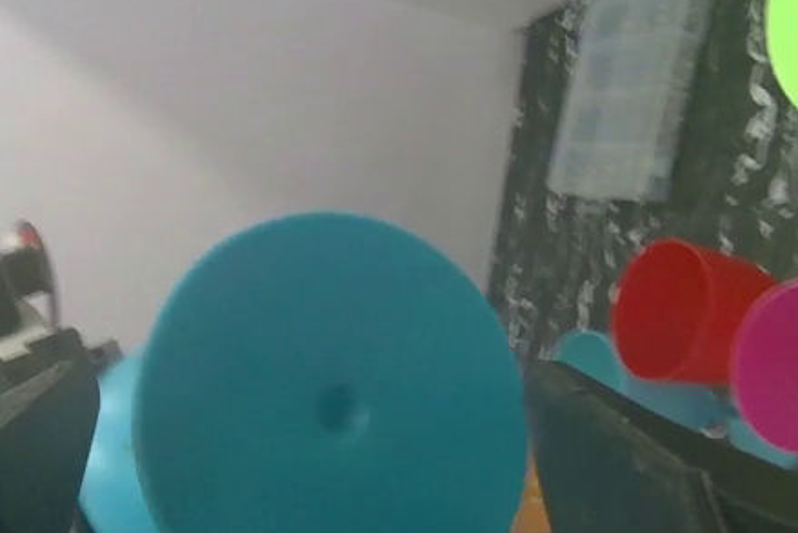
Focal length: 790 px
From the camera's view, which side of the red cup at (669, 355) faces away from the pink cup at (793, 395), right or left, so a sideways reach there won't hit the pink cup at (793, 395)? Format: JSON
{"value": "left"}
Measured horizontally, which is nearer the left border of the photo: the red cup at (669, 355) or the pink cup at (793, 395)? Format: JSON
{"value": "the red cup"}
